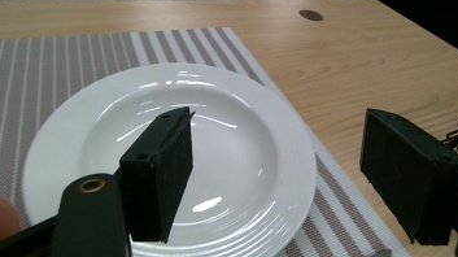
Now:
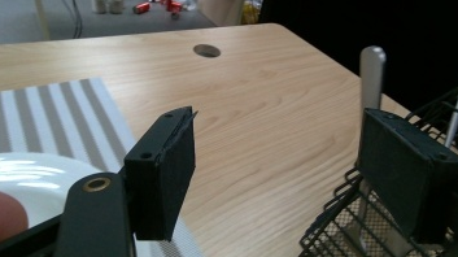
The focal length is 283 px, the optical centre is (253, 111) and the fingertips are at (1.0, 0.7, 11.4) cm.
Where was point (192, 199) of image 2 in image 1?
[319, 122]
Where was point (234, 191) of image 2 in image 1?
[353, 122]
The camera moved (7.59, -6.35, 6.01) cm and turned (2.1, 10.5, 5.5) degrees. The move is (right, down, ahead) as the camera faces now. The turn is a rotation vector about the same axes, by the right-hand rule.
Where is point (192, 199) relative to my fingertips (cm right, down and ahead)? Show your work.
Match in image 1: (319, 122)
Lens distortion: small
With the camera's turn undone = (319, 122) rotated by (-2.1, -10.5, -5.5) degrees = (267, 128)
Shift in x = 267 - 192 = 75 px
Pixels from centre = 267 - 253 = 14 px
Depth = (focal length * move right - pixels from centre * move ahead) / shift = (283 * 7.59 - 14 * 6.01) / 75 = (2147.97 - 84.14) / 75 = 2063.83 / 75 = 27.5 cm
Right of the camera = (x - centre x) * depth / focal length = (192 - 253) * 27.5 / 283 = -5.9 cm
Down from the camera = (y - centre y) * depth / focal length = (199 - 111) * 27.5 / 283 = 8.6 cm
From the fingertips = (right, down, depth) - fingertips = (-5.9, 8.6, 27.5) - (1.0, 0.7, 11.4) = (-6.9, 7.9, 16.1) cm
If I closed now, would that point be between the fingertips? no
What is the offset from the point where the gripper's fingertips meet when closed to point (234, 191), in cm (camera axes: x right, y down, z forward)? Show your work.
Match in image 1: (353, 122)
Lens distortion: small
With the camera's turn undone = (353, 122) rotated by (-2.1, -10.5, -5.5) degrees = (299, 125)
Shift in y = 125 - 191 = -66 px
Pixels from centre = 125 - 111 = 14 px
Depth = (focal length * move down - pixels from centre * move ahead) / shift = (283 * (-6.35) - 14 * 6.01) / (-66) = (-1797.05 - 84.14) / (-66) = -1881.19 / (-66) = 28.5 cm
Right of the camera = (x - centre x) * depth / focal length = (234 - 253) * 28.5 / 283 = -1.9 cm
Down from the camera = (y - centre y) * depth / focal length = (191 - 111) * 28.5 / 283 = 8.1 cm
From the fingertips = (right, down, depth) - fingertips = (-1.9, 8.1, 28.5) - (1.0, 0.7, 11.4) = (-2.9, 7.4, 17.1) cm
If I closed now, would that point be between the fingertips? no
